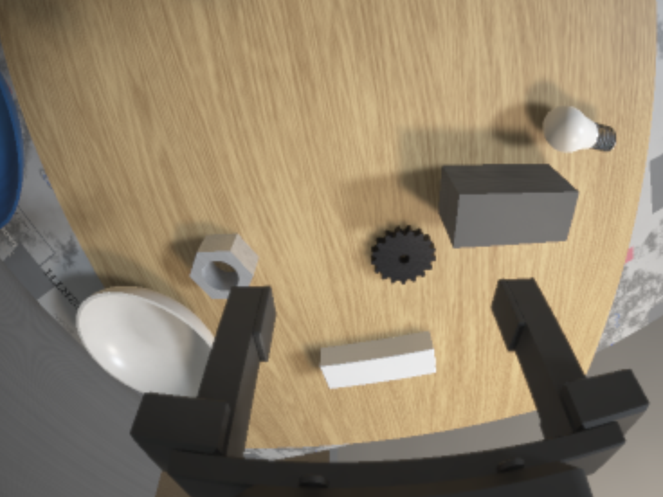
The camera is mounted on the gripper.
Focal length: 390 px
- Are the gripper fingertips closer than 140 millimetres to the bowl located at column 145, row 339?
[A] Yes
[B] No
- [B] No
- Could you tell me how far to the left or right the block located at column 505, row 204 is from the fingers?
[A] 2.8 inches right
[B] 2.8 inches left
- [A] 2.8 inches right
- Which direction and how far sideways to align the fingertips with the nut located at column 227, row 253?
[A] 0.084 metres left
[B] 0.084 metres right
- [A] 0.084 metres left
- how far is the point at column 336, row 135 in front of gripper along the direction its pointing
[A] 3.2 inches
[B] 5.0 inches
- [B] 5.0 inches
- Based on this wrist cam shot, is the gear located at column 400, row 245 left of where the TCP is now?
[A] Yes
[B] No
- [B] No
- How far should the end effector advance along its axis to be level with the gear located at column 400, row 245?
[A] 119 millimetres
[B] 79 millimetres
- [A] 119 millimetres
